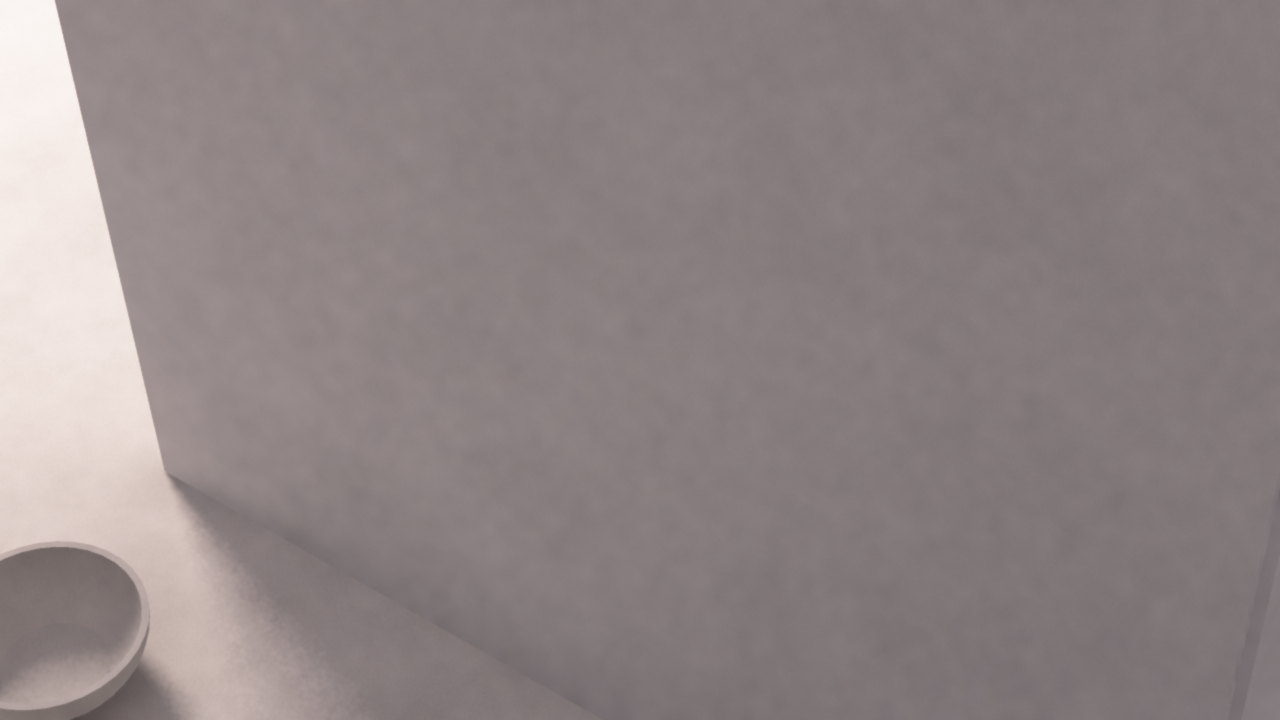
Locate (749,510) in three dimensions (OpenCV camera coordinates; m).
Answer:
(0.037, 0.051, 0.896)

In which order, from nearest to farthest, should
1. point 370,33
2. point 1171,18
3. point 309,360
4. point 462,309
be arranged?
point 1171,18 < point 370,33 < point 462,309 < point 309,360

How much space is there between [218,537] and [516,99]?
14.07 inches

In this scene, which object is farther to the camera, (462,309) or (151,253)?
(151,253)

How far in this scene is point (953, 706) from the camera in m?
0.895

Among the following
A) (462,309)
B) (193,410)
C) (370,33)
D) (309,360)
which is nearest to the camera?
(370,33)

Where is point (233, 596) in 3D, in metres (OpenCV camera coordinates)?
(-0.169, 0.098, 1.098)

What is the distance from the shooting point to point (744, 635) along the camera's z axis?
0.947 meters

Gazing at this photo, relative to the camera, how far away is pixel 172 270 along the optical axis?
103.3 centimetres

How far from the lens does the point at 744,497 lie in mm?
893

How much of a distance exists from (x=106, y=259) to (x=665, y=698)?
15.42 inches

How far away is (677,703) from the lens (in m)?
1.006

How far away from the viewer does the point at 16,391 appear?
1.183 metres

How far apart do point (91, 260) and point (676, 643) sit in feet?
1.336

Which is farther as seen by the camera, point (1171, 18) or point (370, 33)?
point (370, 33)

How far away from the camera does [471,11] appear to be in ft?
2.684

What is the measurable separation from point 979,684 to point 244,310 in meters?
0.326

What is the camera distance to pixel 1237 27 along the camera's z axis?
0.641m

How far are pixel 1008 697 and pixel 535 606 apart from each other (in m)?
0.223

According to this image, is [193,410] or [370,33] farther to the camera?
[193,410]

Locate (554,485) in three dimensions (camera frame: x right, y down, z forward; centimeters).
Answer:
(-3.1, 4.6, 96.2)

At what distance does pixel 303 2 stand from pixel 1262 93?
1.140 feet

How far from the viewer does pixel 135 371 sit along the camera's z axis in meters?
1.190
